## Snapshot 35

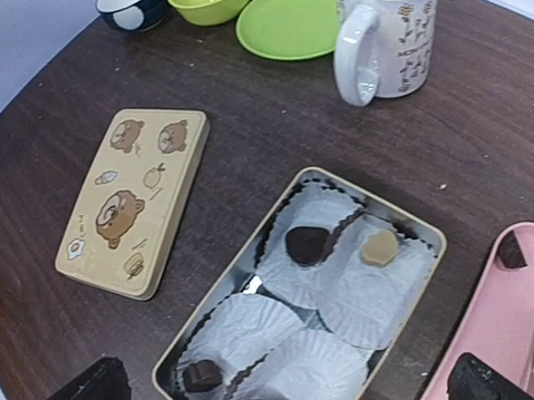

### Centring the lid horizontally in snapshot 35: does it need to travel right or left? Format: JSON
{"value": "right"}

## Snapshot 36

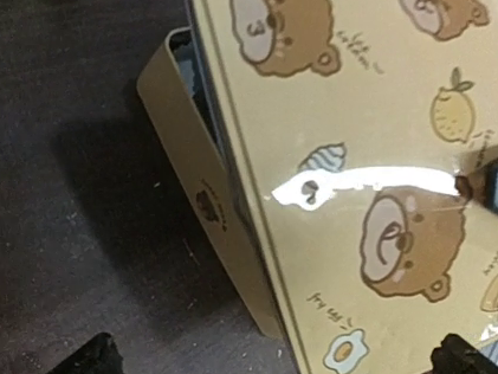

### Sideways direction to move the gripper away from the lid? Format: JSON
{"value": "left"}

